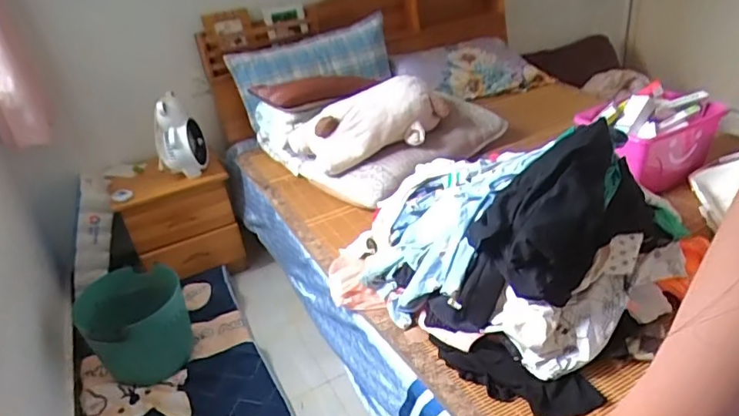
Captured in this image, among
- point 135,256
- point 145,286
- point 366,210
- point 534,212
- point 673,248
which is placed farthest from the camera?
point 135,256

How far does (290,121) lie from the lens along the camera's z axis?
5.643 ft

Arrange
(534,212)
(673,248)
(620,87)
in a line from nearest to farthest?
(534,212) < (673,248) < (620,87)

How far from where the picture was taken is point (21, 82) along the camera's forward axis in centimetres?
140.5

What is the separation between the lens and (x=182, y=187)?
1.75 meters

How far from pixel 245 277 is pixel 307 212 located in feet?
1.87

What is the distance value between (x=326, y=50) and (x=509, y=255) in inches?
39.70

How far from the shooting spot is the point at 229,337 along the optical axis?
176.5cm

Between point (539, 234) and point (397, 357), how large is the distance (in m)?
0.39

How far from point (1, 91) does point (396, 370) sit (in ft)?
4.17

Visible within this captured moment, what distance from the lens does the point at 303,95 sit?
1.69 meters

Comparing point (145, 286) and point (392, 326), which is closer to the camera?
point (392, 326)

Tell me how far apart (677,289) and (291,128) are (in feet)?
3.86

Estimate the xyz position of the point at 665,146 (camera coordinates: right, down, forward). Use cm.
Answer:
(79.8, -16.5, 143.9)

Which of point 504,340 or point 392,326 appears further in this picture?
point 392,326

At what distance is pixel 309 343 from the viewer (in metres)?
1.73

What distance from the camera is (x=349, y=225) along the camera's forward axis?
58.95 inches

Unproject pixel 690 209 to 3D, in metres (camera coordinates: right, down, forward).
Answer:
(0.908, 0.003, 1.512)

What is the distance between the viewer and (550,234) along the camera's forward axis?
0.94 metres

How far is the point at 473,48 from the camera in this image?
2.42 m

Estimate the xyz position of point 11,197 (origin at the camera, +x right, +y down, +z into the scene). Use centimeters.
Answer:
(-104.5, -3.0, 155.9)

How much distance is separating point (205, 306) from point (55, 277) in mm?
486
